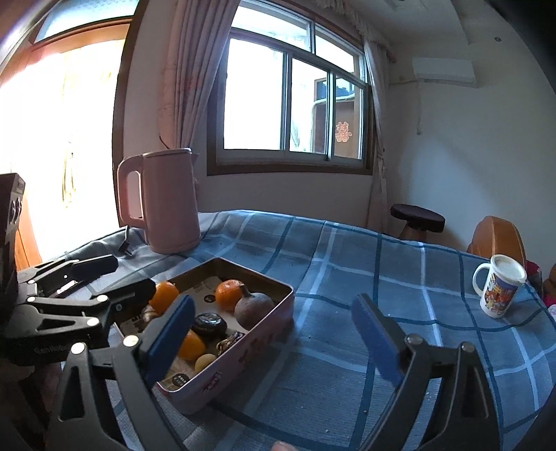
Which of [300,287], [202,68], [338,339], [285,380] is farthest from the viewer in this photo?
[202,68]

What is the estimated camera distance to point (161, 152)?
1.211 ft

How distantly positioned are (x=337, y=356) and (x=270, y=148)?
1.51 metres

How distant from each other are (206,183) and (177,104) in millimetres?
498

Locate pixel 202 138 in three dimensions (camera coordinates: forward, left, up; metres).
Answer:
(1.066, 0.390, 0.562)

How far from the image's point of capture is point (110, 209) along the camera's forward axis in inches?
36.79

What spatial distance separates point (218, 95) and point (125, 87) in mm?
557

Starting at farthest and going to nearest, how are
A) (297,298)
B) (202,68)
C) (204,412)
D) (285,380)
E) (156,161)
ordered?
(202,68), (156,161), (297,298), (285,380), (204,412)

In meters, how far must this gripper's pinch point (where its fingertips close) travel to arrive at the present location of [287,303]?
0.13

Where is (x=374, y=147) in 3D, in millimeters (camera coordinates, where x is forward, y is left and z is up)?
(2087, -1191, 1041)

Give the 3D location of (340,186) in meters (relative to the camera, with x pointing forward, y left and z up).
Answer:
(1.932, -0.663, 0.491)

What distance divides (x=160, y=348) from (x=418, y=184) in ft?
8.86

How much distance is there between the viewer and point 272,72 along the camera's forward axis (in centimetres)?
124.3

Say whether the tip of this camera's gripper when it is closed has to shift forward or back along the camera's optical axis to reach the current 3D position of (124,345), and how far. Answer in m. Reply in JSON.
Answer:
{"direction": "back", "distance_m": 0.069}

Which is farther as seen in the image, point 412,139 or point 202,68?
point 412,139

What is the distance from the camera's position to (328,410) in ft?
0.48

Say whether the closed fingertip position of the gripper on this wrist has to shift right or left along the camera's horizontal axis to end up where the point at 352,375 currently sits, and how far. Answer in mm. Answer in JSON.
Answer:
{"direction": "right", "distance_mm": 87}

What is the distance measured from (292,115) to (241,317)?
1.65 meters

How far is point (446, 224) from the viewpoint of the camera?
1795mm

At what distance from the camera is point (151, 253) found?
432 millimetres

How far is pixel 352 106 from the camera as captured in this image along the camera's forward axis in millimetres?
1891

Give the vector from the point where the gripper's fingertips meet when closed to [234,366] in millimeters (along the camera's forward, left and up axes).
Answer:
(50, 37, -91)

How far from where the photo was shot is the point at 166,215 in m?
0.42

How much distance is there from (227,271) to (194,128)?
902 millimetres

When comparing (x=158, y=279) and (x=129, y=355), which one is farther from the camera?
(x=158, y=279)

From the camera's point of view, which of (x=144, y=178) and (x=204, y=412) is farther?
(x=144, y=178)

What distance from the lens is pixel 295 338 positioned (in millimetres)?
238
